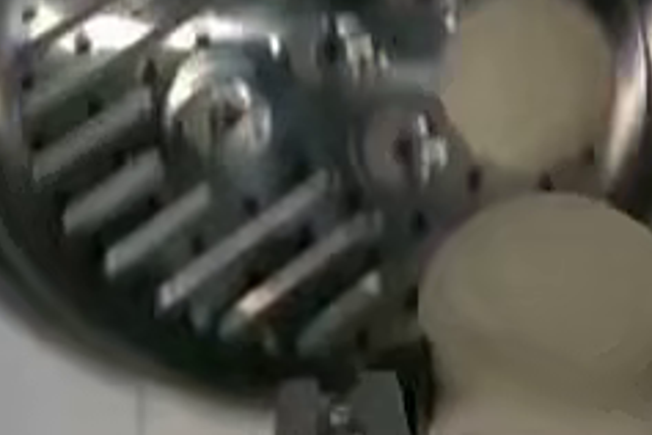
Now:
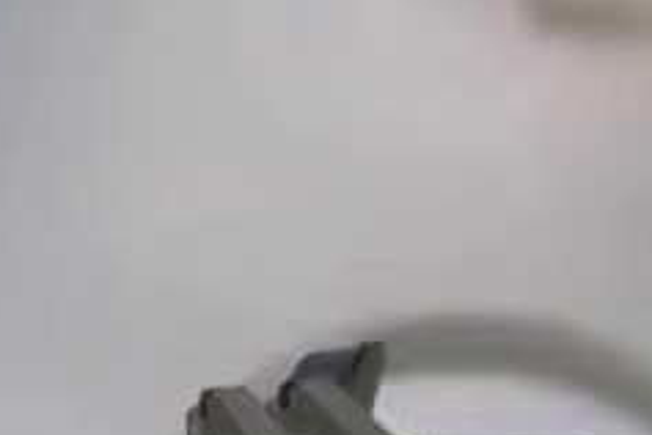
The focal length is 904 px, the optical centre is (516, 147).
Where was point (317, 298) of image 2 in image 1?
out of view
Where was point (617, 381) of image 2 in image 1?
out of view
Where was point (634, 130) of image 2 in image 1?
out of view
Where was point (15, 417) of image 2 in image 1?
out of view
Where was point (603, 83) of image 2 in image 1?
out of view
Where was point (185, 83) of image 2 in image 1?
out of view
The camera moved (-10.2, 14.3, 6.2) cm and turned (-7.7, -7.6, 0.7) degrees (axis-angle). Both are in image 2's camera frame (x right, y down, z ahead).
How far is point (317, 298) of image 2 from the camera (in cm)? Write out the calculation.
In image 1: out of view, so can't triangulate
Depth ≈ 41.5 cm
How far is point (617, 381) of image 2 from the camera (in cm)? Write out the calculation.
In image 1: out of view, so can't triangulate
Depth ≈ 41.7 cm
